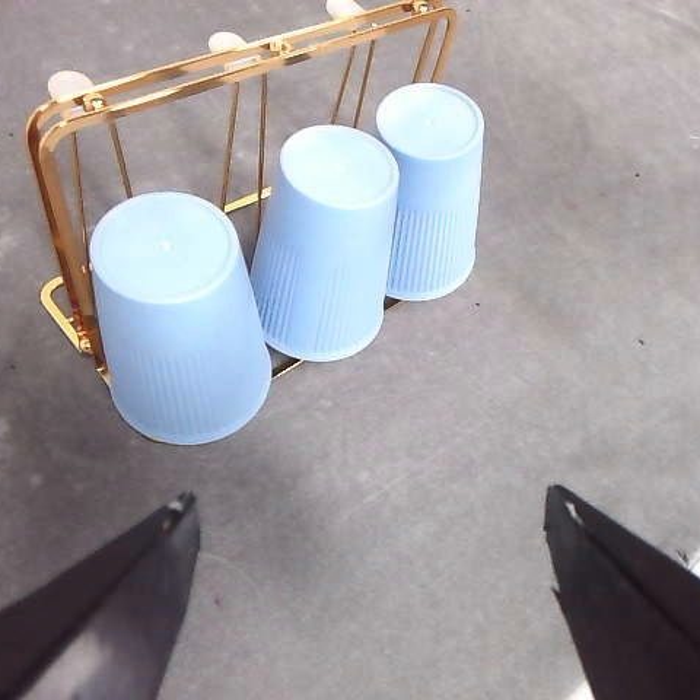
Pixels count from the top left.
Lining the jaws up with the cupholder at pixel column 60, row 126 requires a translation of 121 millimeters left and 62 millimeters up.
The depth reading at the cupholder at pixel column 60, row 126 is 254 millimeters.
